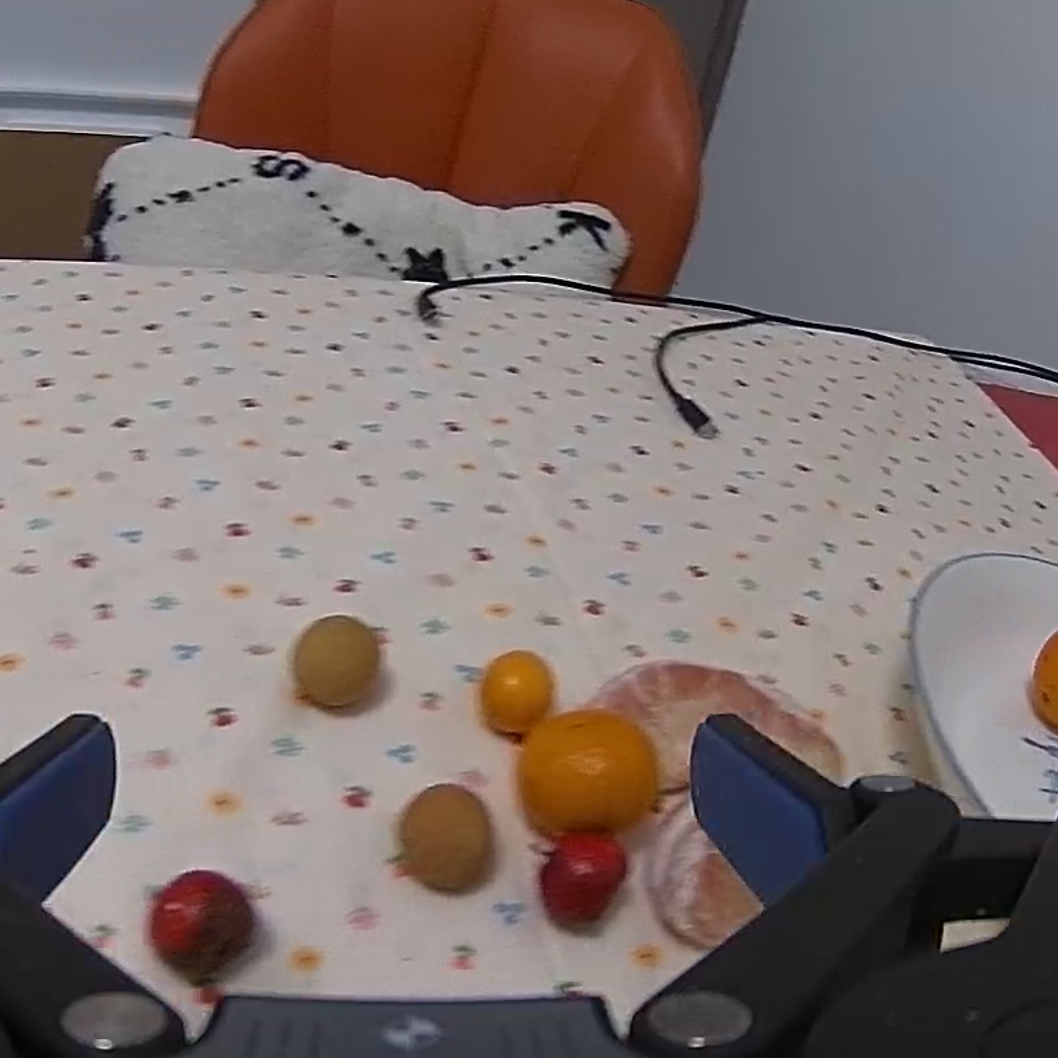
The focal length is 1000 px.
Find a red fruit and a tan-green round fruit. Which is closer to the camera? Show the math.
Red fruit: pixel (198, 919), depth ≈ 20.4 cm
Tan-green round fruit: pixel (339, 651), depth ≈ 28.5 cm
Comparison: 20.4 < 28.5
Closer to the camera: red fruit
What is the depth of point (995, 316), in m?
1.134
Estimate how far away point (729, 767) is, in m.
0.127
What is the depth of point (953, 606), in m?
0.342
